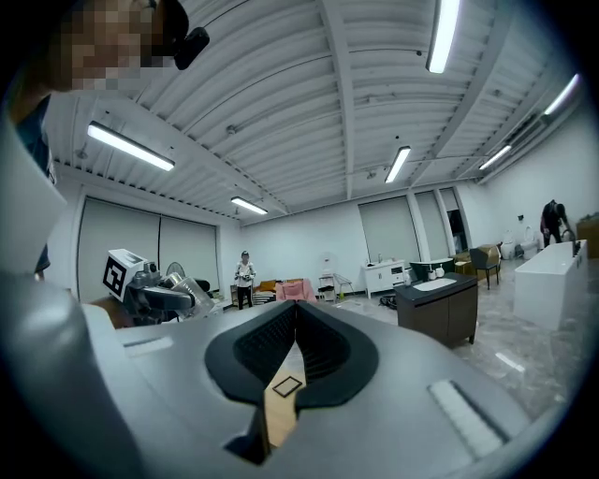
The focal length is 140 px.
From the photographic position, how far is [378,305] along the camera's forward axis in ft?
8.603

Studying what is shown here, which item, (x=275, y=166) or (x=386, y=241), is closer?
(x=275, y=166)

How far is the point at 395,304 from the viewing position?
2230 millimetres

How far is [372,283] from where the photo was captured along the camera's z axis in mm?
3180

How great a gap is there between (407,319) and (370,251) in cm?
292.9

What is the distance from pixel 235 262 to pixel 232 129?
13.481ft

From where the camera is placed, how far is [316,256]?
13.551ft

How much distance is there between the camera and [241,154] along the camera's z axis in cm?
194.6

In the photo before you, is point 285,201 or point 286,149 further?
point 285,201

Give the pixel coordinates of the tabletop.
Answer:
[279, 413]

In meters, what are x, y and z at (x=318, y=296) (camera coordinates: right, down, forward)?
(0.582, 1.742, 3.976)

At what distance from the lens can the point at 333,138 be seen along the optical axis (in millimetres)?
1865

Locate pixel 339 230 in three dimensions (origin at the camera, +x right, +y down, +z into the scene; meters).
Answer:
(1.177, -0.187, 4.042)

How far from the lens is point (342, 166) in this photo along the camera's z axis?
102.60 inches

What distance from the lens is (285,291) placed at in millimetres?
2506

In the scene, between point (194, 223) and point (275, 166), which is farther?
point (194, 223)

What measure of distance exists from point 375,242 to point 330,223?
143.2 cm

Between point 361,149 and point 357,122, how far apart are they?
0.639m
